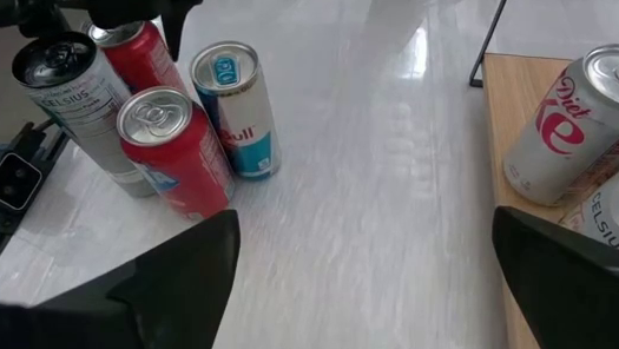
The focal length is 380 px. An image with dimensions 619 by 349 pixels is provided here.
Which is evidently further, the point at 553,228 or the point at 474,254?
the point at 474,254

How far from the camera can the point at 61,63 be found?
262 millimetres

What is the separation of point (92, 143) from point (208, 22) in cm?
28.5

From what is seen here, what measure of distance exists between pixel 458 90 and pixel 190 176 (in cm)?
31.5

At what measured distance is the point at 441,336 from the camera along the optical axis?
30.5 cm

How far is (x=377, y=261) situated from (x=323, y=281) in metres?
0.051

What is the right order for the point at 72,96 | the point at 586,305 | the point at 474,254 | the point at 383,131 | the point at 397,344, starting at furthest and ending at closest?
1. the point at 383,131
2. the point at 474,254
3. the point at 397,344
4. the point at 72,96
5. the point at 586,305

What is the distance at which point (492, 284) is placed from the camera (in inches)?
12.70

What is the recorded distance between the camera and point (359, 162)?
15.50 inches

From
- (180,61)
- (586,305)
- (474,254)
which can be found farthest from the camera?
(180,61)

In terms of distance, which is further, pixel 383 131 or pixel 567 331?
pixel 383 131

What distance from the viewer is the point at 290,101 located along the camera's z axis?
44.0 centimetres

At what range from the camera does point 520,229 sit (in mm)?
91

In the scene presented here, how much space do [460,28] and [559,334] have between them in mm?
491

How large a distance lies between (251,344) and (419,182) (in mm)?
213

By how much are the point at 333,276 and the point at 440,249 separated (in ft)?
0.328

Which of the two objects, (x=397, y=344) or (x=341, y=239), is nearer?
(x=397, y=344)

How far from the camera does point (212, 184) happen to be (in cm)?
32.0

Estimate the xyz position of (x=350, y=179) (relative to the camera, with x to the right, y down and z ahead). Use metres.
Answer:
(0.042, 0.005, 0.384)

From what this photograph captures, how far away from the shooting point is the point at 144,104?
279 millimetres

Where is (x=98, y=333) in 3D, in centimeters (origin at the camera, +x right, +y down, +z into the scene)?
(-2.9, 2.2, 5.4)

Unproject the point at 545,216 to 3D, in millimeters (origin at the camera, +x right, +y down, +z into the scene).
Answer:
(191, 34, 300)

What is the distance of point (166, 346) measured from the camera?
0.071 meters
